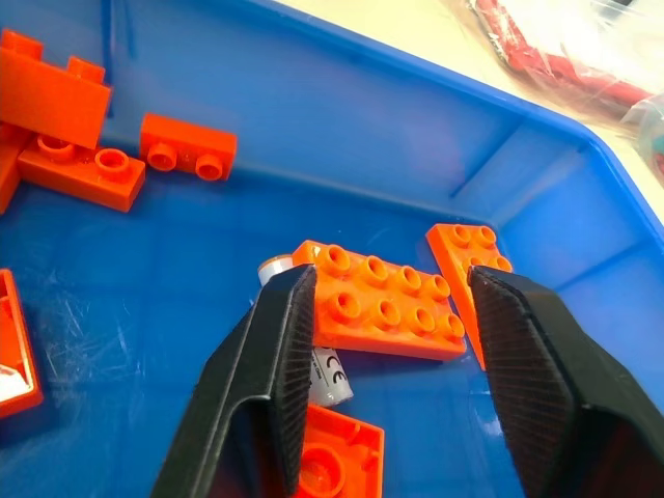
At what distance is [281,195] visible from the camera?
0.548 feet

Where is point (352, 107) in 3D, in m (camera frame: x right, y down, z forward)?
(0.009, -0.052, 0.151)

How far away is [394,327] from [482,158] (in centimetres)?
9.4

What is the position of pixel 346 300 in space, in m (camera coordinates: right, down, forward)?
(0.006, 0.017, 0.134)

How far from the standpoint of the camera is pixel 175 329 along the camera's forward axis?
0.121m

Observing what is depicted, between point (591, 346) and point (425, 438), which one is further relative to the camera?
point (425, 438)

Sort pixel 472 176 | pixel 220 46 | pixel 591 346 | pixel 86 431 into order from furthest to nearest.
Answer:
pixel 472 176, pixel 220 46, pixel 86 431, pixel 591 346

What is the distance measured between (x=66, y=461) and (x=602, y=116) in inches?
16.29

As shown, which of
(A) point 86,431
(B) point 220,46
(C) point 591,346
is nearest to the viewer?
(C) point 591,346

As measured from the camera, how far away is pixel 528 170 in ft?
0.608

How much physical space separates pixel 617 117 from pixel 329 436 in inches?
14.14

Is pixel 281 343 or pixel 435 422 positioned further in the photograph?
pixel 435 422

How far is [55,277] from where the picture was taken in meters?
0.114

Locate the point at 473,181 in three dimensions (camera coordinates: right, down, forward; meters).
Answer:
(0.070, -0.032, 0.194)

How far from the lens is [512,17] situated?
13.85 inches

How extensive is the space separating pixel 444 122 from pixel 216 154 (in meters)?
0.092

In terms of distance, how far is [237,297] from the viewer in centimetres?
13.5

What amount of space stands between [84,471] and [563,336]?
0.341 ft

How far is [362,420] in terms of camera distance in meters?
0.126

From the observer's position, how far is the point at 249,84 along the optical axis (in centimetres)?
13.7

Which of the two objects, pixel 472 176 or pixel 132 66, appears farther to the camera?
pixel 472 176

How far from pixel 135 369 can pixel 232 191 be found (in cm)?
7.4

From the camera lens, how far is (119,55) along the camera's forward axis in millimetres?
123
